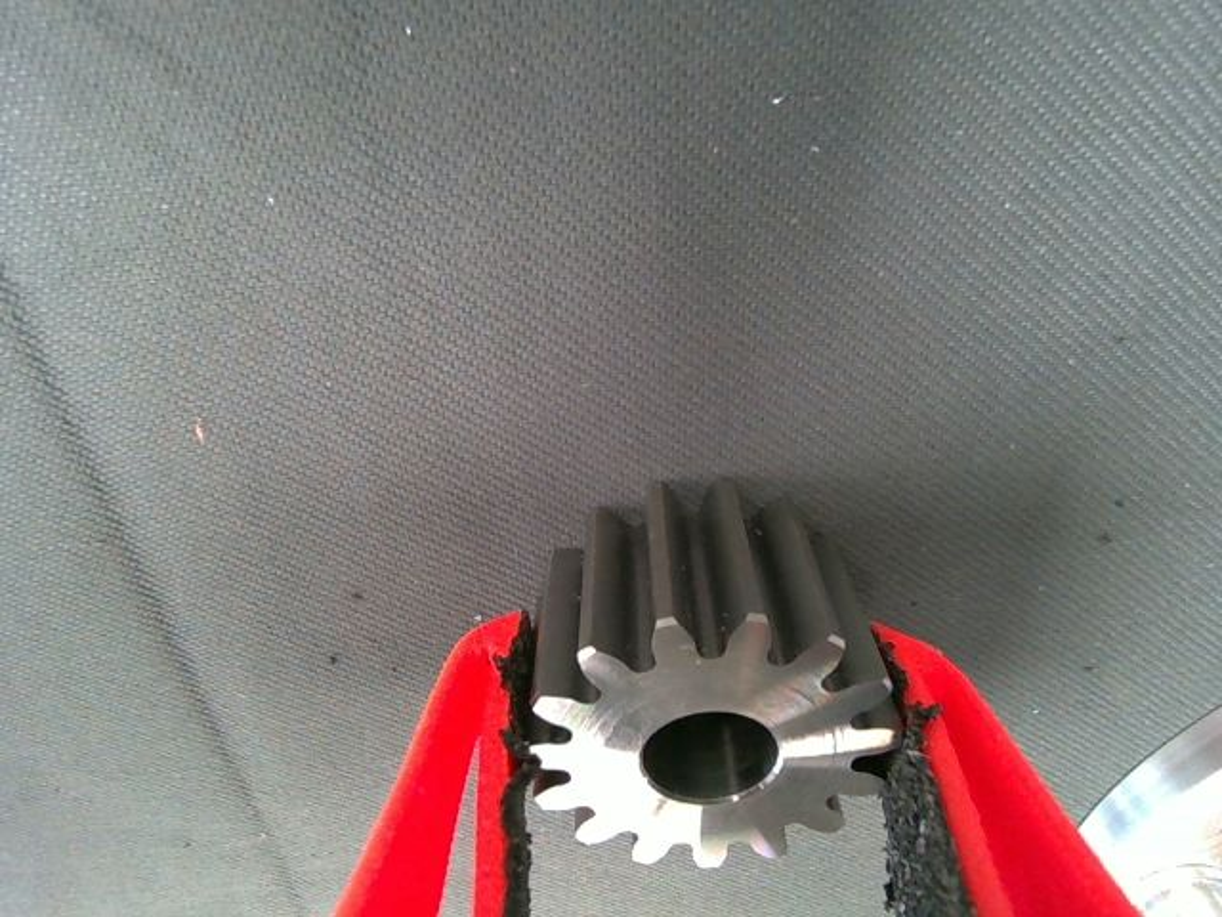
**Question:** How far into the scene is the gear, counting from the camera?
**Answer:** That's 7.5 cm.

**Question:** The gear — how wide is it in reality?
**Answer:** 3.6 cm

